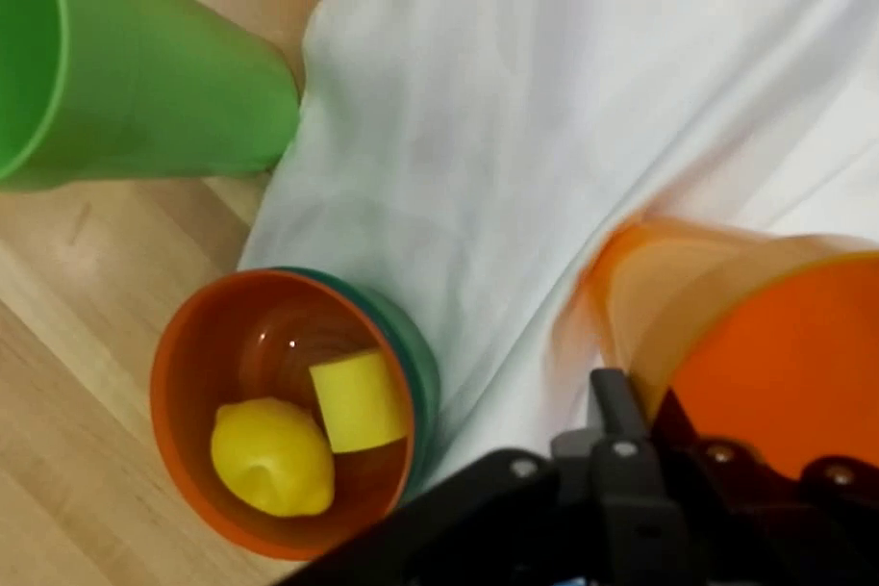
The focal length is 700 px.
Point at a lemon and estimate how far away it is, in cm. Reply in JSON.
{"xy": [272, 458], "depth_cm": 29.2}
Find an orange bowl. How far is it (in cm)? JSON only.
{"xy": [272, 342], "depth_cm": 33.4}
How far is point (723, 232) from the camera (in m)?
0.279
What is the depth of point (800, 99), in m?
0.273
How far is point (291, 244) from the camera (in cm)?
33.4
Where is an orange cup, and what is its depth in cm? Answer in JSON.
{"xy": [865, 376], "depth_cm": 18.8}
